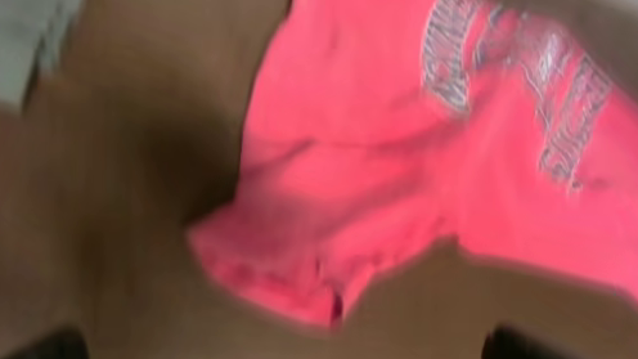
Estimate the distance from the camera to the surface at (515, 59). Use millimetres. about 401mm
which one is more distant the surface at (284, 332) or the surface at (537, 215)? the surface at (537, 215)
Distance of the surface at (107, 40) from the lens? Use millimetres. about 282mm
